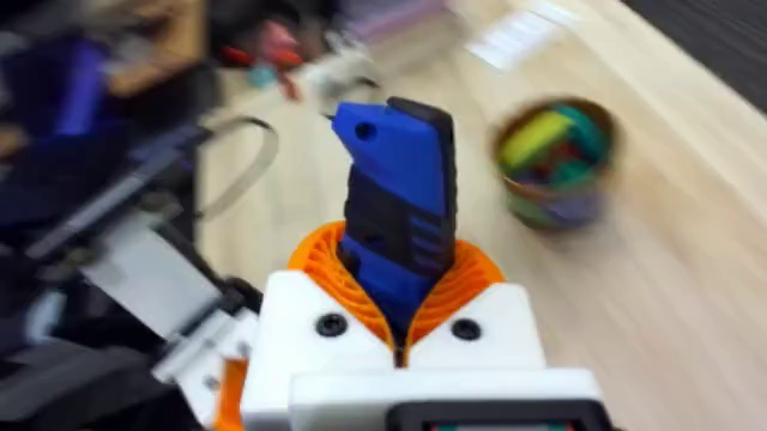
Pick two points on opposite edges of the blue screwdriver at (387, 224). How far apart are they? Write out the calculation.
Real span ≈ 4.2 cm
Endpoints: (345, 226), (454, 221)
Span in the image = sqrt((454 - 345)^2 + (226 - 221)^2) = 109 px
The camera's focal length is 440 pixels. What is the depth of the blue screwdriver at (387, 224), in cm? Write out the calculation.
Depth = focal length * real span / span in the image = 440 * 4.2 / 109 = 17.0 cm
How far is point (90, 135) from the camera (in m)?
0.961
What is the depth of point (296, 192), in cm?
69.9
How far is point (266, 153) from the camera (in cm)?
77.3
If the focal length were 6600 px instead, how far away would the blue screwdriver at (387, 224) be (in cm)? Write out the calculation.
Depth = focal length * real span / span in the image = 6600 * 4.2 / 109 = 254.3 cm
